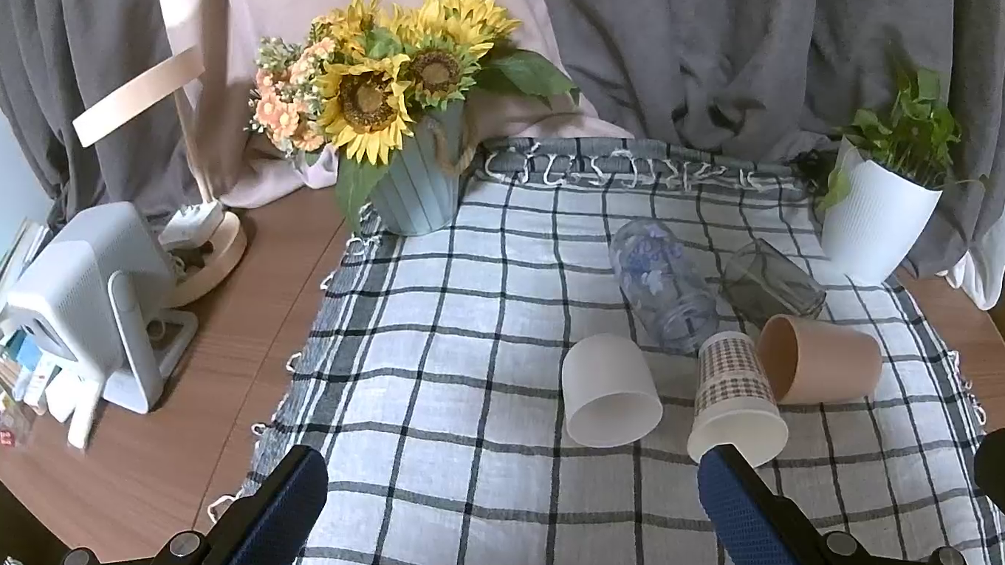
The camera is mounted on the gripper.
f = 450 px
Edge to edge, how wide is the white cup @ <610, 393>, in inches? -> 2.5 inches.
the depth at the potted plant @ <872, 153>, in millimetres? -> 336 millimetres.
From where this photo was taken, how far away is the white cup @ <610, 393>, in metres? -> 0.286 metres.
